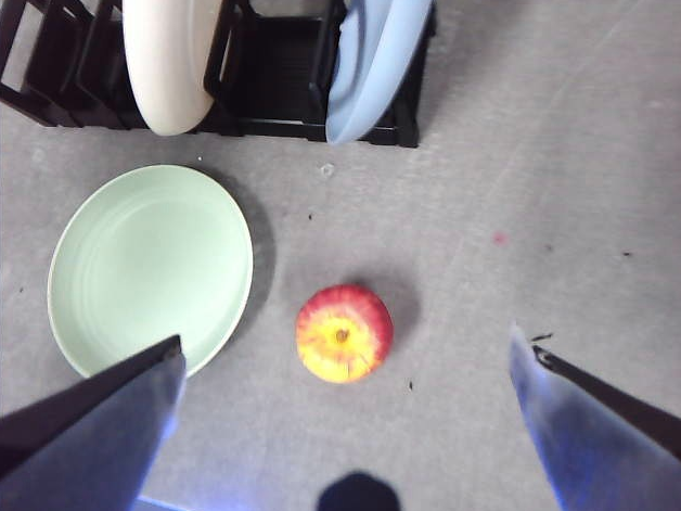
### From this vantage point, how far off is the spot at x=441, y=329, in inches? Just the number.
14.9

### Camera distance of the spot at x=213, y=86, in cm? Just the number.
40.0

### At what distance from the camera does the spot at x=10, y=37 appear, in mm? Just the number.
468

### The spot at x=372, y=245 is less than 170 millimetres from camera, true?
No

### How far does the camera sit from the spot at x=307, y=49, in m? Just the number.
0.459

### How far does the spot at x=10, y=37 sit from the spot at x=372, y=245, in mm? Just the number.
399

